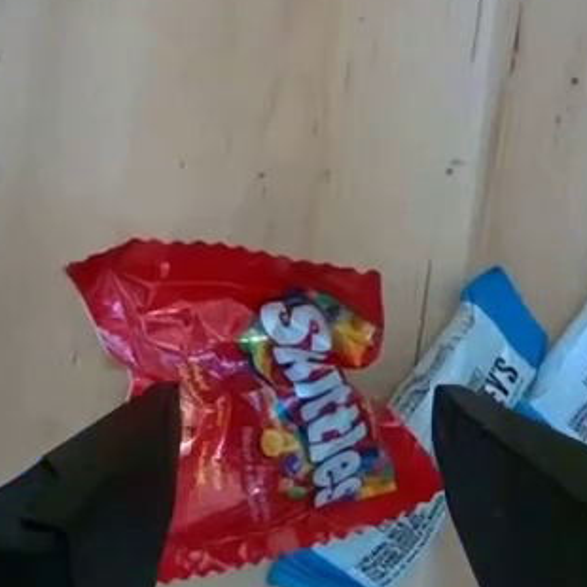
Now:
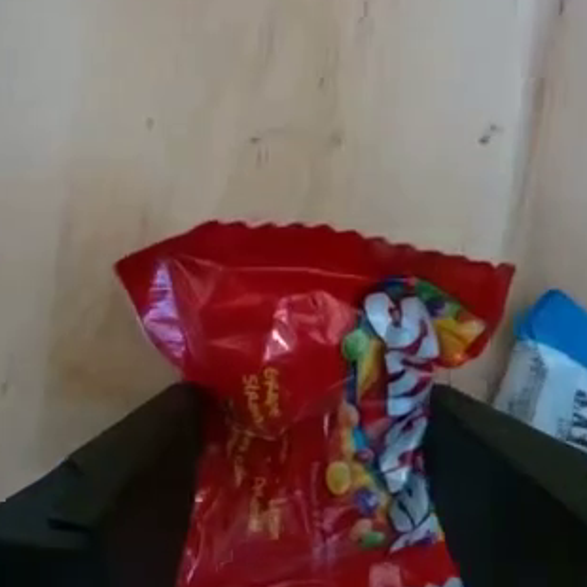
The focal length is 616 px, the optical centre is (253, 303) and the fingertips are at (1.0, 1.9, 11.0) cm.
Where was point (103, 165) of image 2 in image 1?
[144, 196]
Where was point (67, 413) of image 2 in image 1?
[114, 378]
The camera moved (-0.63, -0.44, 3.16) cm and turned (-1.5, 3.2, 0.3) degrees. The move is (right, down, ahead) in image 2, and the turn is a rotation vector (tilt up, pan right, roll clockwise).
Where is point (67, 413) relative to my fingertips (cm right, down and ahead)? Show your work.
Same point in image 1: (114, 378)
Lens distortion: small
Corrected for the turn = (114, 378) rotated by (1.5, -3.2, -0.3) degrees = (78, 363)
Shift in y = 363 - 413 = -50 px
Pixels from centre = 363 - 303 = 60 px
Depth = (focal length · move down - pixels from centre · move ahead) / shift = (616 · (-0.44) - 60 · 3.16) / (-50) = (-271.04 - 189.6) / (-50) = -460.64 / (-50) = 9.2 cm
Right of the camera = (x - centre x) · depth / focal length = (67 - 253) · 9.2 / 616 = -2.8 cm
Down from the camera = (y - centre y) · depth / focal length = (413 - 303) · 9.2 / 616 = 1.6 cm
Offset = (right, down, depth) - fingertips = (-2.8, 1.6, 9.2) - (1.0, 1.9, 11.0) = (-3.8, -0.3, -1.8) cm
Would the fingertips close on that exact spot? maybe
